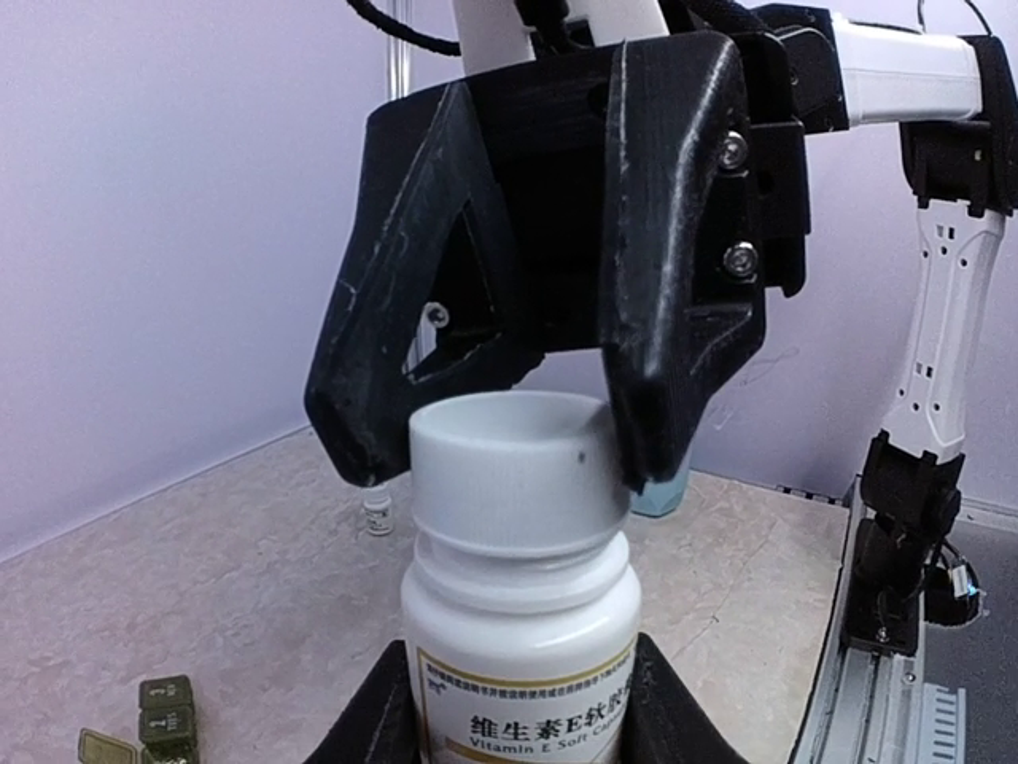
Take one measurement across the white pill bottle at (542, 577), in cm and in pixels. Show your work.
Real size: about 3.0 cm
Endpoints: (404, 577), (635, 577)
Apparent size = 635 - 404 = 231 px
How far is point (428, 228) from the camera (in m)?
0.08
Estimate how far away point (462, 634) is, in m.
0.06
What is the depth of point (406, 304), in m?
0.07
